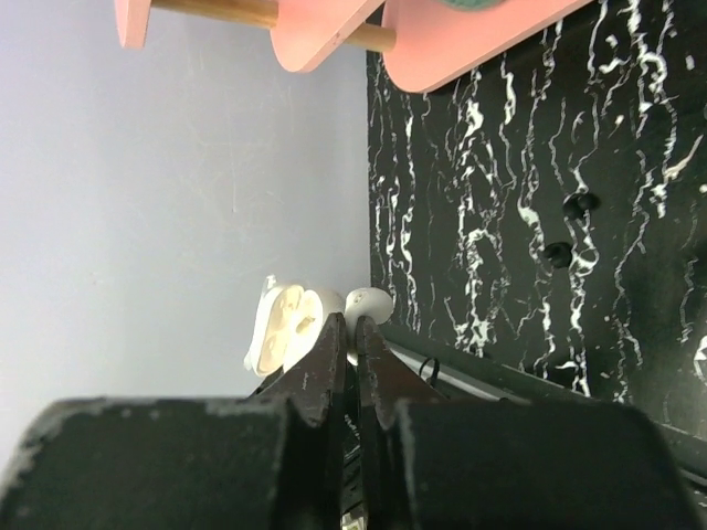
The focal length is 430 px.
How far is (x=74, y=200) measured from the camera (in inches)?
22.02

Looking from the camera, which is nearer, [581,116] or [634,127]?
[634,127]

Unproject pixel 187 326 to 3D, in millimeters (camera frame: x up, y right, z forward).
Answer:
(-85, -257, 651)

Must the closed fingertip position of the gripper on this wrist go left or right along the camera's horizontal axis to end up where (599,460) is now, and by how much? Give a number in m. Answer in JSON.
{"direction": "right", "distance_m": 0.019}

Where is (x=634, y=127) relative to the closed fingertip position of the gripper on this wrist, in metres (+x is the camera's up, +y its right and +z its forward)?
(0.139, 0.234, 0.210)

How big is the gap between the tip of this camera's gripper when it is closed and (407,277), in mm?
511

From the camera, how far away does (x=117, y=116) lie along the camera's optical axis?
0.570m

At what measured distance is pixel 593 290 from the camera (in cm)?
40.3

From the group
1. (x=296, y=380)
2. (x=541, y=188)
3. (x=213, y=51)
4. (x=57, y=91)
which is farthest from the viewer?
(x=213, y=51)

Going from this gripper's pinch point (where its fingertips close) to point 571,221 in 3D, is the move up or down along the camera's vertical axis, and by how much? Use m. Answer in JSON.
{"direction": "up", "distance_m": 0.066}

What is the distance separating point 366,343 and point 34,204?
600 millimetres

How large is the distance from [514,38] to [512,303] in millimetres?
274

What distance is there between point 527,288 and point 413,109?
11.74 inches

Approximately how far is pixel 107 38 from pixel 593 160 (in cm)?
59.6

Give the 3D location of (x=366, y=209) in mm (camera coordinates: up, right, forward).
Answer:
(108, 15, 774)

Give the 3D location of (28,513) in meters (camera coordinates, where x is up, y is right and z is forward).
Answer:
(-0.017, -0.023, 0.029)

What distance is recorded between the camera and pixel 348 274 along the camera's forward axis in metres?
0.774

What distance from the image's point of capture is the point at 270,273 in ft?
2.309

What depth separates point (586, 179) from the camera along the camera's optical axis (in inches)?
15.73

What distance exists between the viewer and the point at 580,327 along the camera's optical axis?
0.417 metres

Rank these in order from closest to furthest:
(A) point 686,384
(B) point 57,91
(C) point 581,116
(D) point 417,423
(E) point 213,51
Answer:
(D) point 417,423 < (A) point 686,384 < (C) point 581,116 < (B) point 57,91 < (E) point 213,51

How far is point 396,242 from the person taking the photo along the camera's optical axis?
26.33 inches

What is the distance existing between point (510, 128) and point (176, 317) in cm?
52.0

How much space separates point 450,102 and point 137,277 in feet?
1.596

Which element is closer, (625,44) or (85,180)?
(625,44)

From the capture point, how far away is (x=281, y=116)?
2.224ft

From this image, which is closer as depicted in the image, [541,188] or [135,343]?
[541,188]
